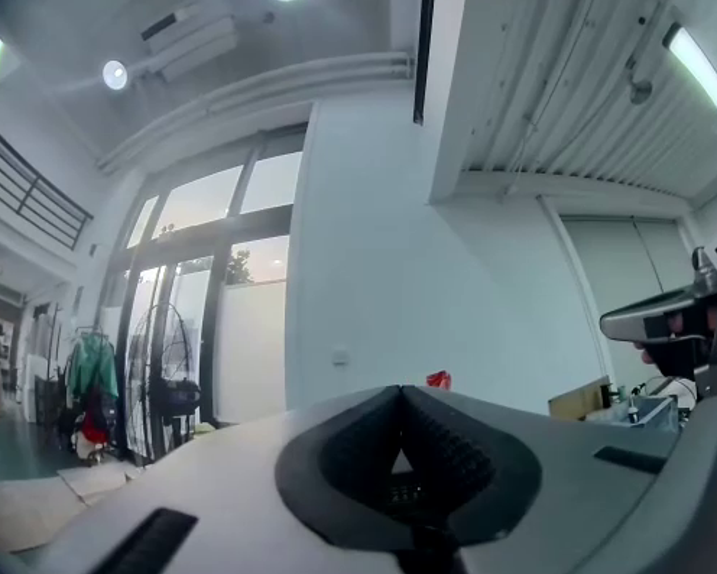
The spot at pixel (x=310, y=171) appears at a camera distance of 2077 mm.
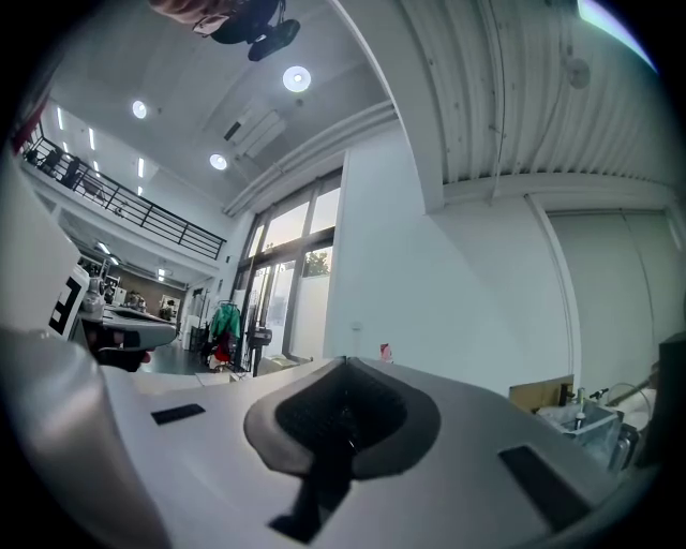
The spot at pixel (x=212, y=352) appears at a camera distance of 2736 mm.
